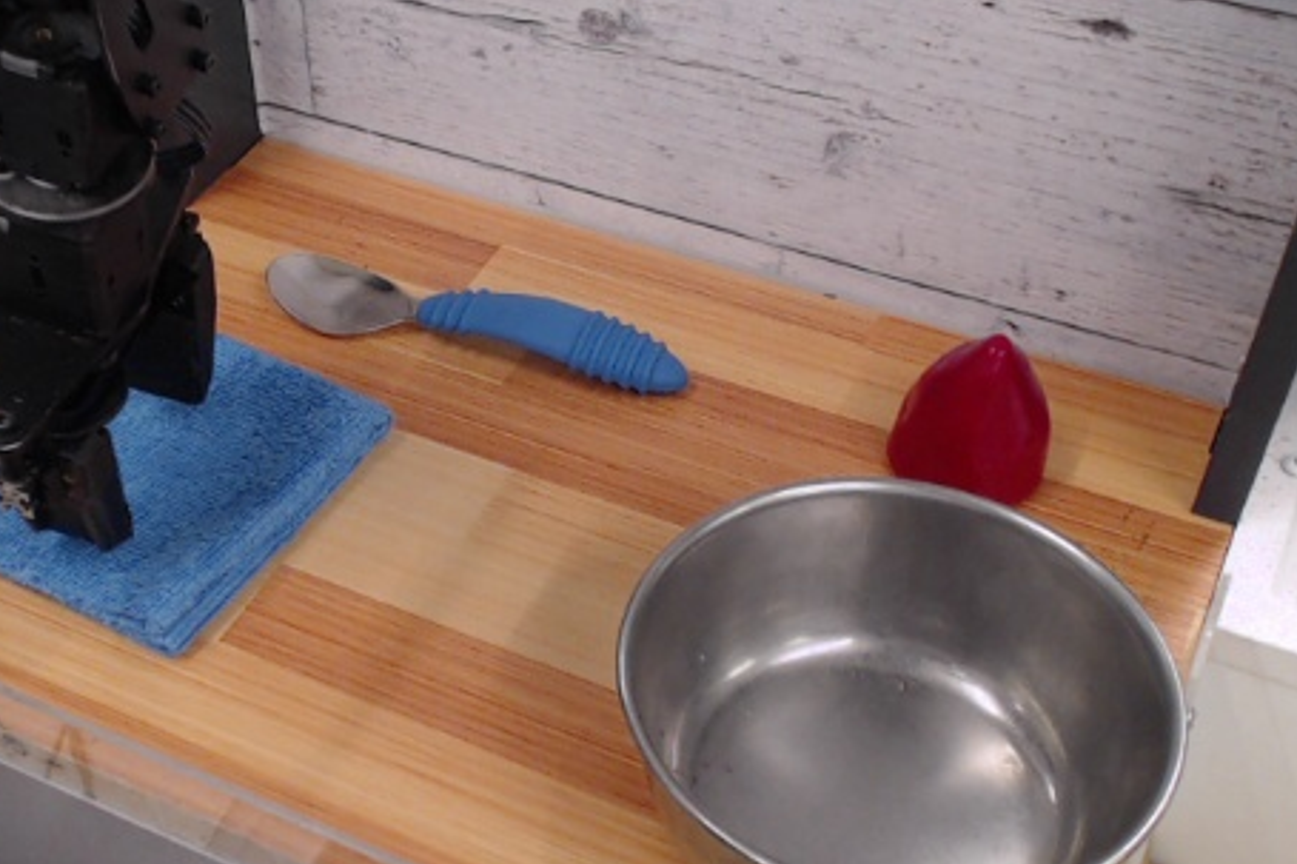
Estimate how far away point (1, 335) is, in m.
0.414
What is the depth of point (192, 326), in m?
0.467
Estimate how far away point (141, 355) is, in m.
0.483
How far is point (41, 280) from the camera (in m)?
0.405
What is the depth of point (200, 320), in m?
0.467
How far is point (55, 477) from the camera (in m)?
0.421
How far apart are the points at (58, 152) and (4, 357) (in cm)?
5.9
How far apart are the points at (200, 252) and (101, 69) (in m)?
0.095
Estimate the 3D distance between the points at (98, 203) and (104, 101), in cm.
2.3
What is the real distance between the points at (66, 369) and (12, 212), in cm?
4.3
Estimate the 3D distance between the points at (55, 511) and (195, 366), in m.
0.059
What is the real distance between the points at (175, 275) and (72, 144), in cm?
8.5
